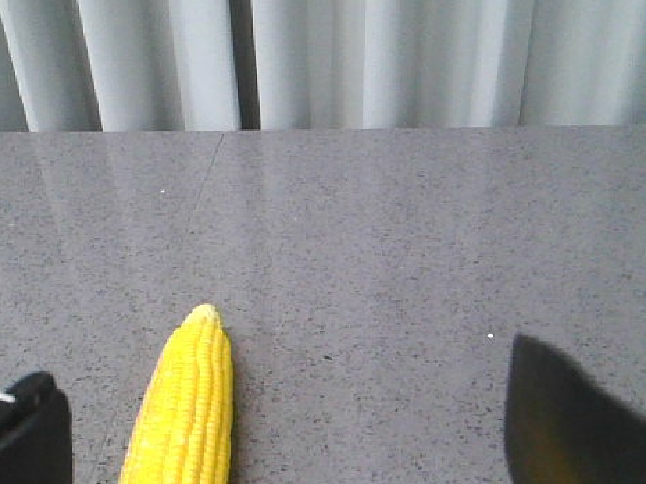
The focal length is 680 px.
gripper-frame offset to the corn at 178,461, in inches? I'd say 2.0 inches to the left, 5.4 inches down and 6.2 inches forward.
